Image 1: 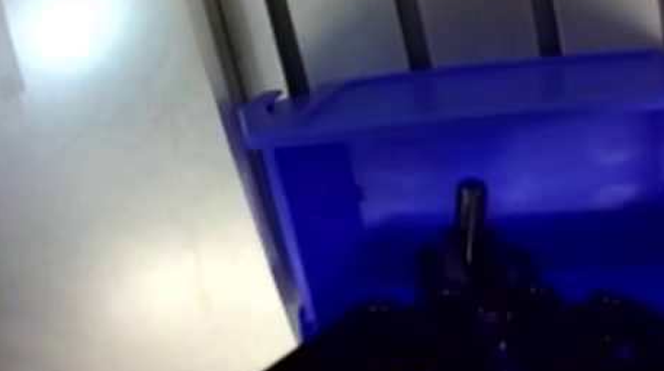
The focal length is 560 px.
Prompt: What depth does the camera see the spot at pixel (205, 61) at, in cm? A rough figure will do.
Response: About 22 cm

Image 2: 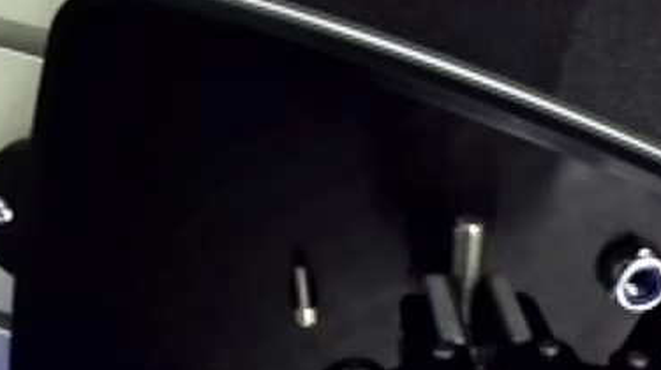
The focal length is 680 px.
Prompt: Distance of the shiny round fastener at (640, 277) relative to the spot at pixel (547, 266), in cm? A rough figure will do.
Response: About 3 cm

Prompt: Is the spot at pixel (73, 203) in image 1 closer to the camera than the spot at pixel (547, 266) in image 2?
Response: No

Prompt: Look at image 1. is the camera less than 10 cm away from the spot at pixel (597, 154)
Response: No

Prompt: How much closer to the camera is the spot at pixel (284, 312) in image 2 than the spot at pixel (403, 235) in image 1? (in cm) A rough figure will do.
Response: 3 cm

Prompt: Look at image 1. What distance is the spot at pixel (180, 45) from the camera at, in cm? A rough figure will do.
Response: About 21 cm

